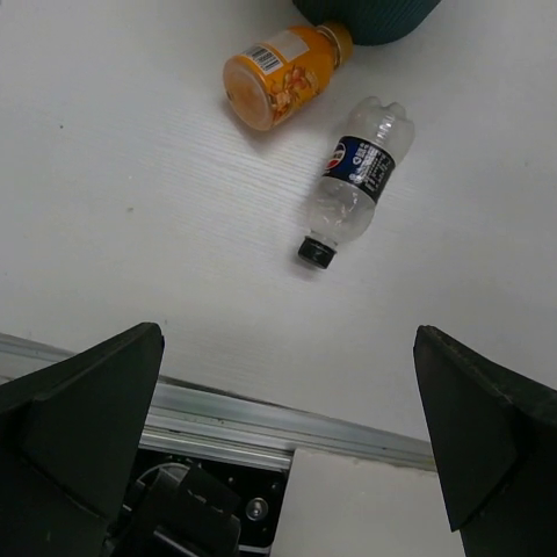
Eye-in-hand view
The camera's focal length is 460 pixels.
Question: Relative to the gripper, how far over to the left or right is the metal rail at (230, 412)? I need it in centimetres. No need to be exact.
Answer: Should be 6 cm left.

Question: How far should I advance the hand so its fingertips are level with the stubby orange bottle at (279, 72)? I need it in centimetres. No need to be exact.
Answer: That'd be 27 cm.

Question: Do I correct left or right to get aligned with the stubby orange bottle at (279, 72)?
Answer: Left, no doubt.

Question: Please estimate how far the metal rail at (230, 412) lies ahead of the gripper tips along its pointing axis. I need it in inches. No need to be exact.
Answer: Roughly 4 in ahead of the tips.

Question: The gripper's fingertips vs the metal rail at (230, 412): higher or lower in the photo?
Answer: In the photo, the gripper's fingertips appear higher than the metal rail at (230, 412).

